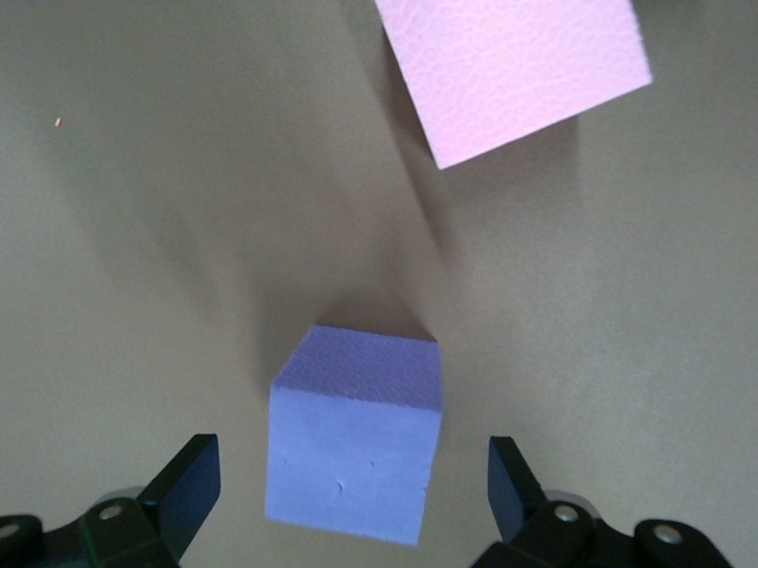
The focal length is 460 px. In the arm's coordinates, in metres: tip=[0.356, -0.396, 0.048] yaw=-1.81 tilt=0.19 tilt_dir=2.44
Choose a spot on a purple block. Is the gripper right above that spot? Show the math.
Purple block: at (357, 395)
Where the gripper would land: (353, 462)
Gap right in the image ≈ 0.003 m
Gap up in the image ≈ 0.027 m
Image right, in the arm's axes = (cos(yaw), sin(yaw)) = (cos(-1.81), sin(-1.81)) = (-0.237, -0.972)
Image up, in the arm's axes = (-sin(yaw), cos(yaw)) = (0.972, -0.237)
Move = gap right × image right + gap up × image up = 0.003 × (-0.237, -0.972) + 0.027 × (0.972, -0.237) = (0.026, -0.009) m
Target = tip + move = (0.356, -0.396) + (0.026, -0.009) = (0.382, -0.405) m
Distance to move = √(0.026² + (-0.009)²) = 0.028 m
Lined up (within 0.02 m)? 0.028 ≥ 0.02, so no
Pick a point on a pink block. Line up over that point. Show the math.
Pink block: at (495, 70)
Where the gripper would land: (353, 462)
Gap right in the image ≈ 0.043 m
Gap up in the image ≈ 0.126 m
Image right, in the arm's axes = (cos(yaw), sin(yaw)) = (cos(-1.81), sin(-1.81)) = (-0.237, -0.972)
Image up, in the arm's axes = (-sin(yaw), cos(yaw)) = (0.972, -0.237)
Move = gap right × image right + gap up × image up = 0.043 × (-0.237, -0.972) + 0.126 × (0.972, -0.237) = (0.112, -0.072) m
Target = tip + move = (0.356, -0.396) + (0.112, -0.072) = (0.468, -0.468) m
Distance to move = √(0.112² + (-0.072)²) = 0.133 m
Already lined up (within 0.02 m)? 0.133 ≥ 0.02, so no
